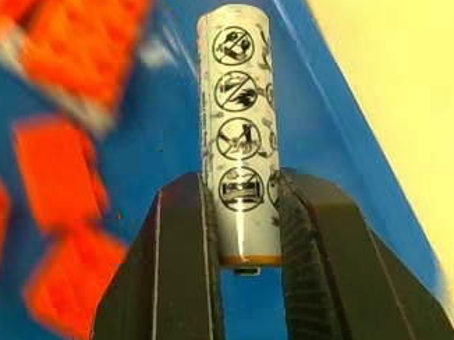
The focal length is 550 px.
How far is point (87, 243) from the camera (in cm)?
16.5
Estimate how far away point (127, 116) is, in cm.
19.3
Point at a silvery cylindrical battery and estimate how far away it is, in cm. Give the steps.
Pixel: (238, 124)
Edges: (201, 137), (276, 134)
Apparent size = sqrt((276 - 201)^2 + (137 - 134)^2) = 75 px
Actual size ≈ 1.4 cm
Distance from the camera = focal length * actual size / apparent size = 550 * 1.4 / 75 = 10.3 cm
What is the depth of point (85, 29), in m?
0.186
